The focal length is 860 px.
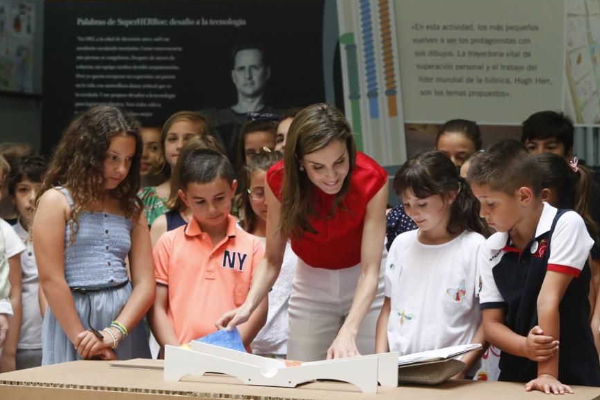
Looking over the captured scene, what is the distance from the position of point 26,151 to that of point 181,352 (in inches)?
117

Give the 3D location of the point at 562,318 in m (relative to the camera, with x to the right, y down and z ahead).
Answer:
(0.75, 0.34, 2.43)

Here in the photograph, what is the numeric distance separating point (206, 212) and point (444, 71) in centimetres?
220

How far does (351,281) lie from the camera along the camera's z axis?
10.4 ft

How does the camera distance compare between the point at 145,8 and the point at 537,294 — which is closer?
the point at 537,294

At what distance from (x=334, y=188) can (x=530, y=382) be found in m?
0.99

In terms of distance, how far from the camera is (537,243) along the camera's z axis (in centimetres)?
242

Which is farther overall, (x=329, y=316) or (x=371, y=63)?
(x=371, y=63)

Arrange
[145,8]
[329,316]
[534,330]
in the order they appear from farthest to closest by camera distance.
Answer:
[145,8]
[329,316]
[534,330]

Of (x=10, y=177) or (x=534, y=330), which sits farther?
(x=10, y=177)

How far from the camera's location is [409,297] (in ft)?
9.71

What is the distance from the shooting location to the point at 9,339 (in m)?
4.11

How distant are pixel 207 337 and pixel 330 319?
763 mm

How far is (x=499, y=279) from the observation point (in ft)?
8.30

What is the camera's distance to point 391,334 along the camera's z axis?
2950 mm

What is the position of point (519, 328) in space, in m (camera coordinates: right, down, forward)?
(0.63, 0.37, 2.46)

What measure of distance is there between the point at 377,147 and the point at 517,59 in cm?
97

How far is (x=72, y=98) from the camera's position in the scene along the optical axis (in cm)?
560

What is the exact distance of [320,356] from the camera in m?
3.20

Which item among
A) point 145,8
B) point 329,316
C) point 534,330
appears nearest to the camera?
point 534,330

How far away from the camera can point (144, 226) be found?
10.6 feet

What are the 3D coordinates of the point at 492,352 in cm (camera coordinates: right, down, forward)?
(78, 62, 349)

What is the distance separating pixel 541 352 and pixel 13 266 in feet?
8.76
